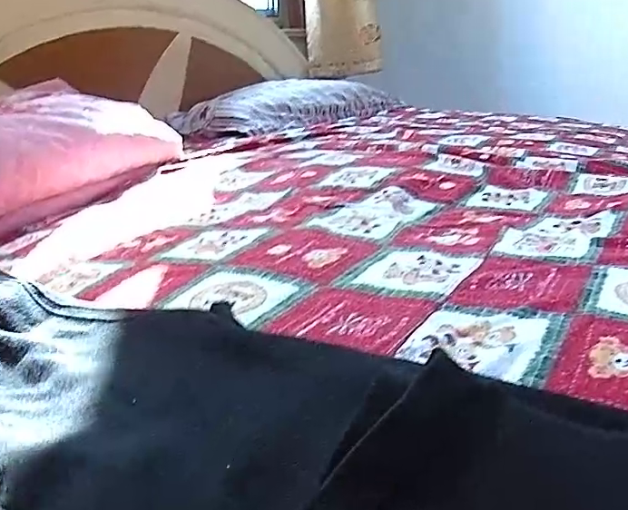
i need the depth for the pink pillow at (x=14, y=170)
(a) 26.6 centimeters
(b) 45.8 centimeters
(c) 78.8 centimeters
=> (c) 78.8 centimeters
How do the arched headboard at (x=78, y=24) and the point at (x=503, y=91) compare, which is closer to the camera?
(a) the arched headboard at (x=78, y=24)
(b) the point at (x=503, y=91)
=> (a) the arched headboard at (x=78, y=24)
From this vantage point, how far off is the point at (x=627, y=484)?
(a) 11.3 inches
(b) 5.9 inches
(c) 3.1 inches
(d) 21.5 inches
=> (b) 5.9 inches
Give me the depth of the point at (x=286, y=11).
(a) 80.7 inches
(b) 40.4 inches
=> (a) 80.7 inches
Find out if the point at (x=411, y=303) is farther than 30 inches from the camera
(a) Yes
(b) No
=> (b) No
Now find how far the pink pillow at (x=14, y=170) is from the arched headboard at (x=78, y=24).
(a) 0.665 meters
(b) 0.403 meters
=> (a) 0.665 meters
